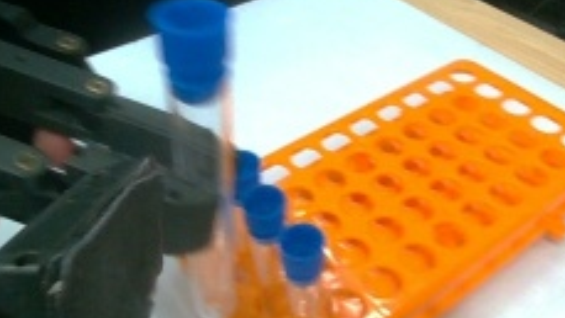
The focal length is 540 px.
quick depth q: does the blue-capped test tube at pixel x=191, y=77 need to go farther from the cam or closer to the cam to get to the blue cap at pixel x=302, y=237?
farther
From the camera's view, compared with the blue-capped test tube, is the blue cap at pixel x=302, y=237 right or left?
right
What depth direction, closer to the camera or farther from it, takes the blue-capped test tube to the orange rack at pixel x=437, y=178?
farther
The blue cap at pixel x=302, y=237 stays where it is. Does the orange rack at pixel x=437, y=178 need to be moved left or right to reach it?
left
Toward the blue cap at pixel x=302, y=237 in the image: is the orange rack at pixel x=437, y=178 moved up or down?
down
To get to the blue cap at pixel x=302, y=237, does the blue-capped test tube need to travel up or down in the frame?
down
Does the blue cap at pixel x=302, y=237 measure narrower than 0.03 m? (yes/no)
Yes.
